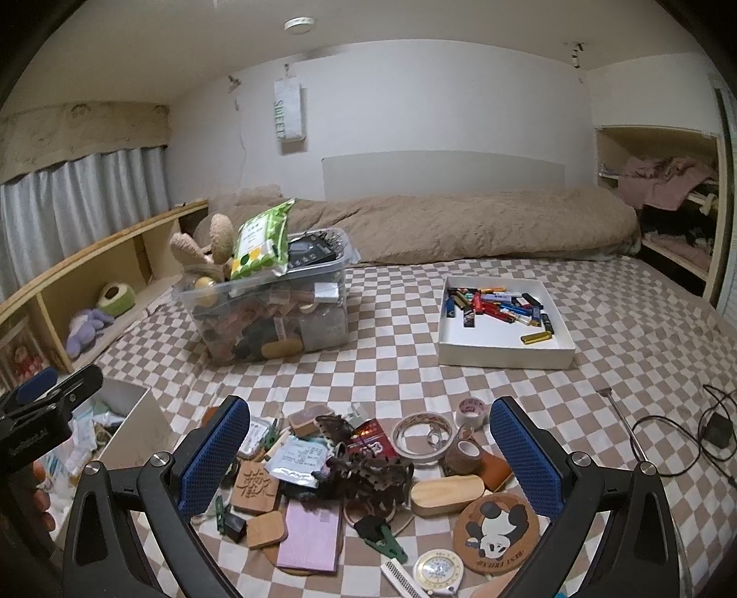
1. Estimate the distance from the camera to the pink notepad. Give it in meters.
Approximately 0.245 m.
2. Can you estimate how far the spot at (570,485) is from the round panda coaster @ (496,533), in meters?
Approximately 0.260 m.
